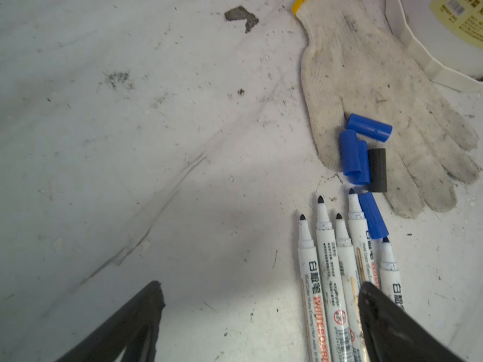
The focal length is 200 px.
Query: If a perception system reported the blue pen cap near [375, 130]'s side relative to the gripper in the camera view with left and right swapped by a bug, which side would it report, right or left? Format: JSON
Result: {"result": "left"}
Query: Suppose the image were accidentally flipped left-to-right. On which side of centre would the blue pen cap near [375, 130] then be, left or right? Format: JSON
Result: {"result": "left"}
